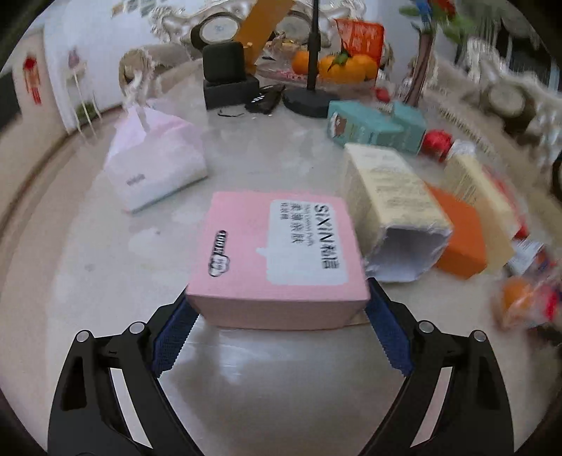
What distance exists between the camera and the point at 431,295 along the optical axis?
0.411 ft

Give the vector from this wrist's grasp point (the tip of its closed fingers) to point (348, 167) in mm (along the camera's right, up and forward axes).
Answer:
(49, 78, 17)

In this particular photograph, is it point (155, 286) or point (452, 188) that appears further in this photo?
point (452, 188)

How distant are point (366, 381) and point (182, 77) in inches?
54.70

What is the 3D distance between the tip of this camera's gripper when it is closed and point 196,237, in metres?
0.07

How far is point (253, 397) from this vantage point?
0.09 m

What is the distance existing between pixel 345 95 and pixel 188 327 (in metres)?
0.50

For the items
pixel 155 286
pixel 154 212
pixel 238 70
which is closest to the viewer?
pixel 155 286

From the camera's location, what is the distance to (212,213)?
0.11 meters

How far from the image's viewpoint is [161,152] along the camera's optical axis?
0.505 feet

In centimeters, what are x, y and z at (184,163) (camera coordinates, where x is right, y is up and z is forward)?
(-8.7, 5.7, 17.5)

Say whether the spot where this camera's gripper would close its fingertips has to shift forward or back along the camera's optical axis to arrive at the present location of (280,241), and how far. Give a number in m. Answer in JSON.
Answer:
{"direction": "back", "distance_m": 0.031}

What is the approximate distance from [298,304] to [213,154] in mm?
205

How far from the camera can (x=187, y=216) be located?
0.554 ft

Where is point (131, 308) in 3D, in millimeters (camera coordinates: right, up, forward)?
(-103, -56, 115)

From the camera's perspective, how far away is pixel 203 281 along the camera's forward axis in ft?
0.28

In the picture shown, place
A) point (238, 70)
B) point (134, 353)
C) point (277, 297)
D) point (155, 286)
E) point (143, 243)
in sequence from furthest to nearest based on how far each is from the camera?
1. point (238, 70)
2. point (143, 243)
3. point (155, 286)
4. point (277, 297)
5. point (134, 353)

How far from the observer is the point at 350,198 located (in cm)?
14.6

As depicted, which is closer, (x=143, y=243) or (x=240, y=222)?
(x=240, y=222)

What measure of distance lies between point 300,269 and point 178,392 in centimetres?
10.1

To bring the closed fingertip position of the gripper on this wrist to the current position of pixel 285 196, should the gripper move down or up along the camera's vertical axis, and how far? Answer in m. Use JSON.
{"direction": "up", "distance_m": 0.052}

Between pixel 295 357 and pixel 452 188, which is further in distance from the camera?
pixel 452 188

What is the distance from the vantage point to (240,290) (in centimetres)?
8.3

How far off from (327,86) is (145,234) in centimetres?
40.3

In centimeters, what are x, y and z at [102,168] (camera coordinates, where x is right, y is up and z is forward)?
(-25.7, 8.5, 22.3)

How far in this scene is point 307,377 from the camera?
3.81 inches

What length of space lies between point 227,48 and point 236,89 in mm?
84
